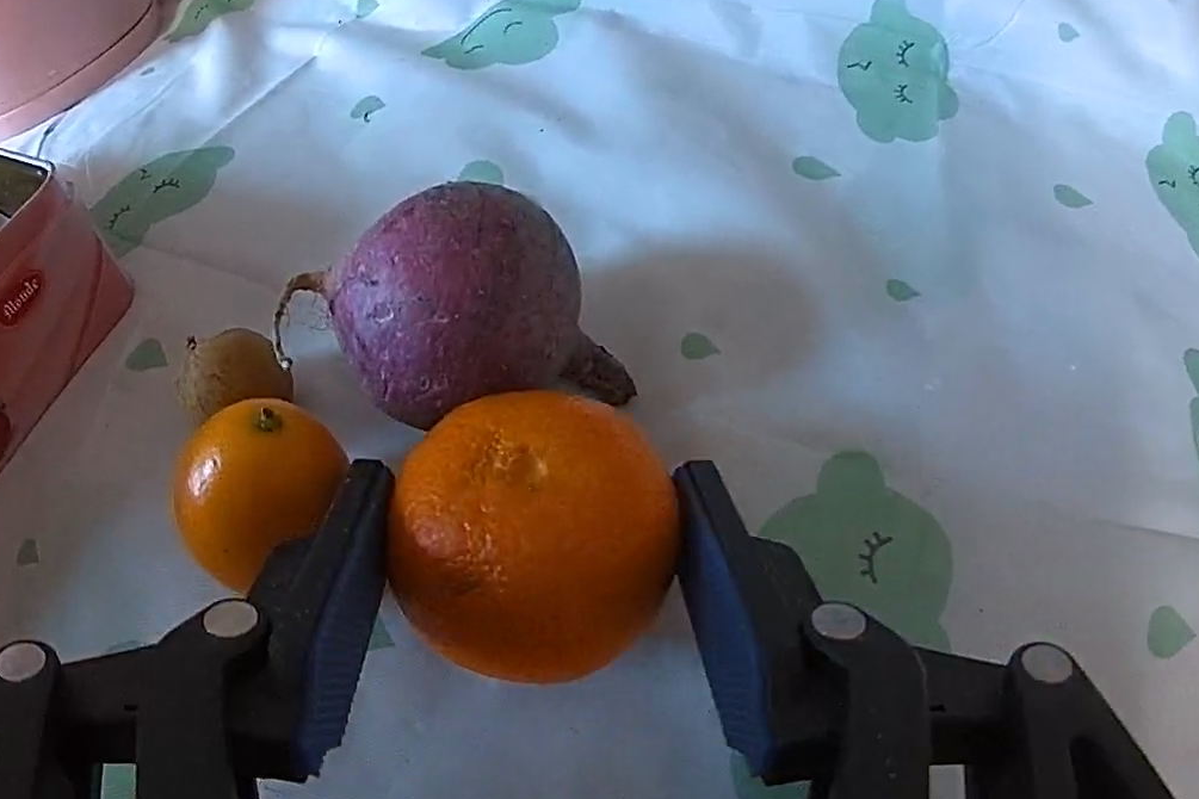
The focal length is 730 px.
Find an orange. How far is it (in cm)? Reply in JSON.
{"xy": [535, 509], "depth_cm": 9.6}
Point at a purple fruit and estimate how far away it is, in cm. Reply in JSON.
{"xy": [456, 299], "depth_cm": 12.5}
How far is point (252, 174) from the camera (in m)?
0.230
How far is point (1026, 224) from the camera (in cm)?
17.1
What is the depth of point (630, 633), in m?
0.098
